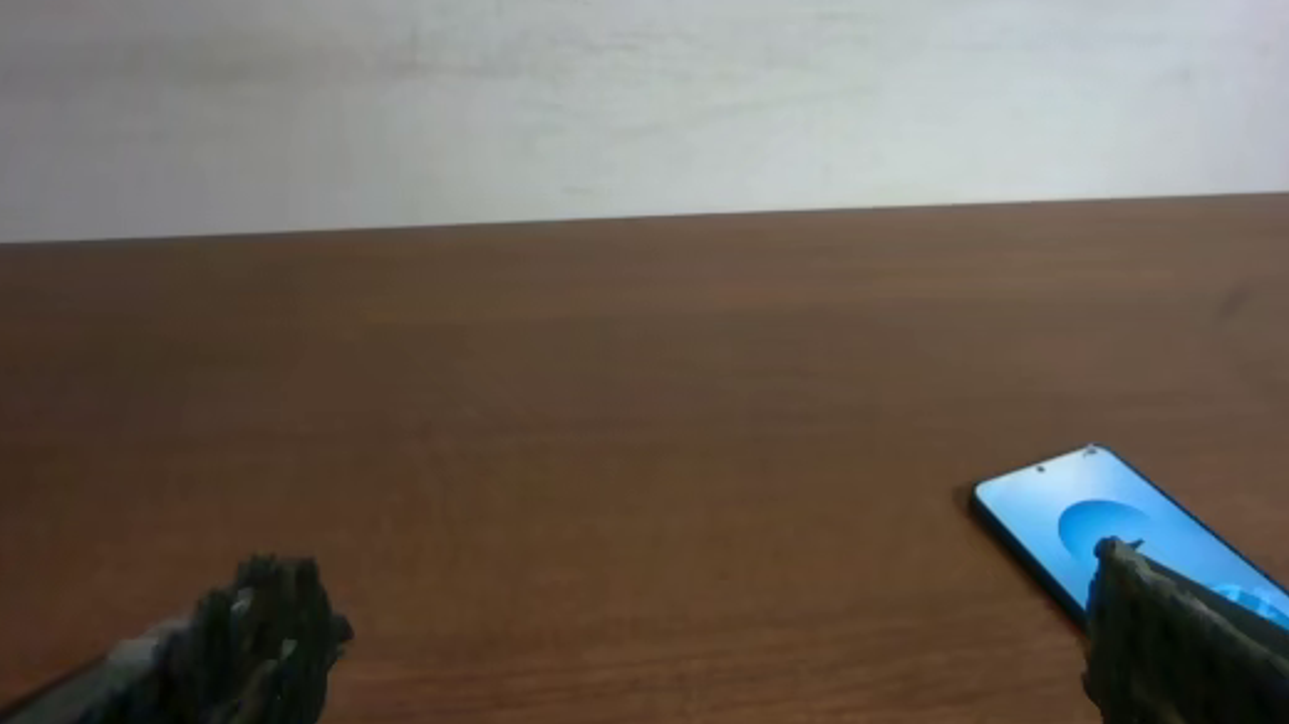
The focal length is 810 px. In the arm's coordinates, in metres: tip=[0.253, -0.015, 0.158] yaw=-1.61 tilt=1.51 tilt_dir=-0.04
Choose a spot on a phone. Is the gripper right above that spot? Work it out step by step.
Phone: pixel (1074, 499)
Going straight down, the gripper lands: below the picture
Offset right in the picture ≈ 0.150 m
Offset up in the picture ≈ 0.189 m
Picture right, in the arm's axes = (cos(yaw), sin(yaw)) = (cos(-1.61), sin(-1.61)) = (-0.039, -0.999)
Picture up, in the arm's axes = (-sin(yaw), cos(yaw)) = (0.999, -0.039)
Move = offset right * picture right + offset up * picture up = 0.150 * (-0.039, -0.999) + 0.189 * (0.999, -0.039) = (0.183, -0.157) m
Target = tip + move = (0.253, -0.015) + (0.183, -0.157) = (0.436, -0.172) m
Length of the move = sqrt(0.183^2 + (-0.157)^2) = 0.241 m
Lined up (within 0.02 m)? 0.241 >= 0.02, so no
